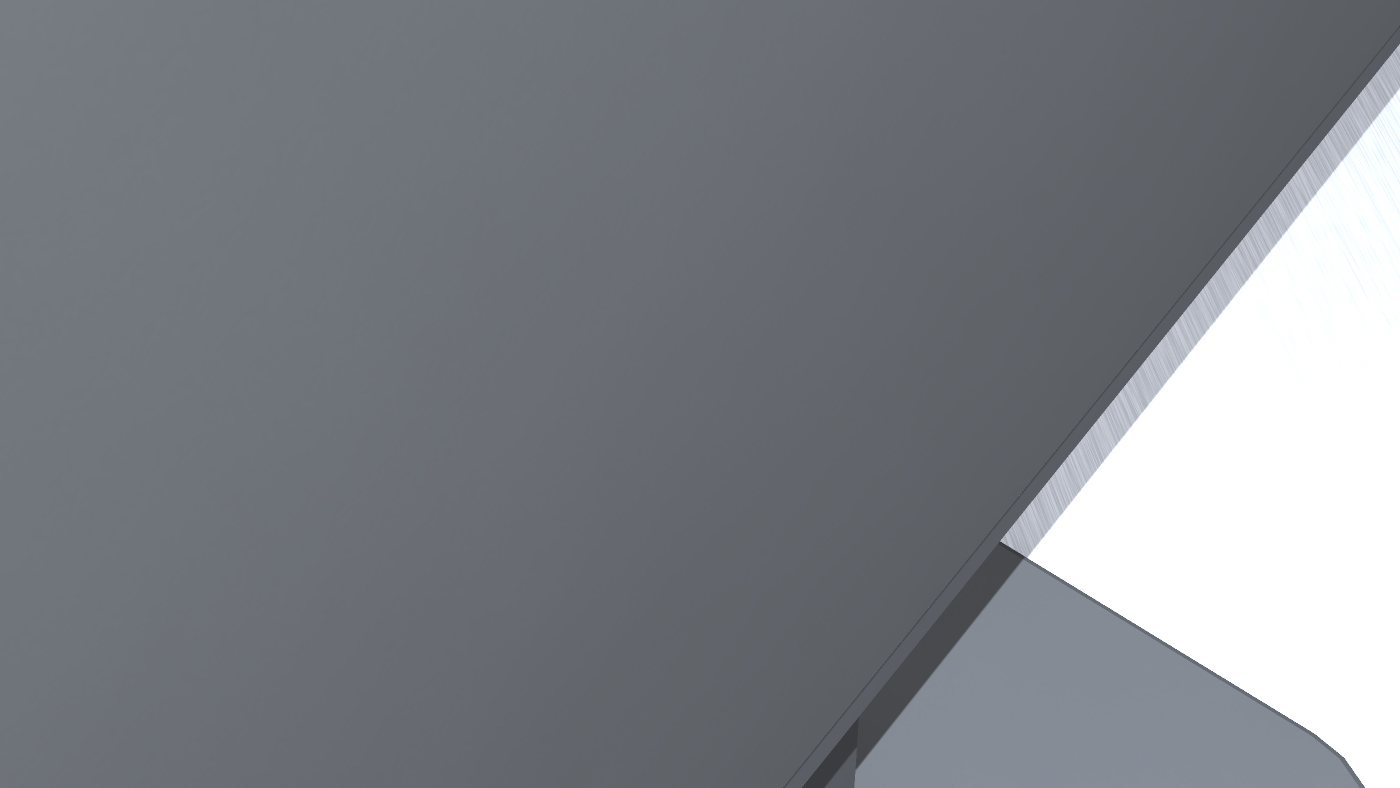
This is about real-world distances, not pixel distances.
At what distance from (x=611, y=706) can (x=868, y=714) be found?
22.0 cm

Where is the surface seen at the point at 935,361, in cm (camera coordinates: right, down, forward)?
(3.4, -0.5, 33.0)

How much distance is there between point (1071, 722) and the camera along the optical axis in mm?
502

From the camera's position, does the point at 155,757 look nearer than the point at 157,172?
No

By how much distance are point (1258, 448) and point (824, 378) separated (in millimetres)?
285

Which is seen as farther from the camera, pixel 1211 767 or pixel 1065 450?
pixel 1211 767

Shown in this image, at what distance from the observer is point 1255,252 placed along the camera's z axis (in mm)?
587

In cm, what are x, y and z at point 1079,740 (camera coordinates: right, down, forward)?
(8.2, 7.5, 49.9)

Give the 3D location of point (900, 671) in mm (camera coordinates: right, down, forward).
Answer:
(44, 61, 510)

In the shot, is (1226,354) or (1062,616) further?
(1226,354)

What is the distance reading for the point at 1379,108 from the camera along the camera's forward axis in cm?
61.3

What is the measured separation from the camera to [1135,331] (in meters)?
0.419

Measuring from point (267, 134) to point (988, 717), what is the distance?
0.359 m

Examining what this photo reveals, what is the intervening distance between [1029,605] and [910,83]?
269mm

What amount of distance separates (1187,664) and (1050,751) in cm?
3.8

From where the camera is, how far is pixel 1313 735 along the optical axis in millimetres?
499

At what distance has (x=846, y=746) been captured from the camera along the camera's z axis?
0.442 meters

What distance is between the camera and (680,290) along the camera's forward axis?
0.244m

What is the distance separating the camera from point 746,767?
356 millimetres

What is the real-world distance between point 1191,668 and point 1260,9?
18.1 cm

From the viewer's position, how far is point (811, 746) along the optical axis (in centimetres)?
38.1

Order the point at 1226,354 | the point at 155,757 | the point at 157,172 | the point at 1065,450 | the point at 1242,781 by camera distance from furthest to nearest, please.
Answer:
the point at 1226,354 → the point at 1242,781 → the point at 1065,450 → the point at 155,757 → the point at 157,172

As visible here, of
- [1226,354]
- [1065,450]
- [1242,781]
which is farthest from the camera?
[1226,354]
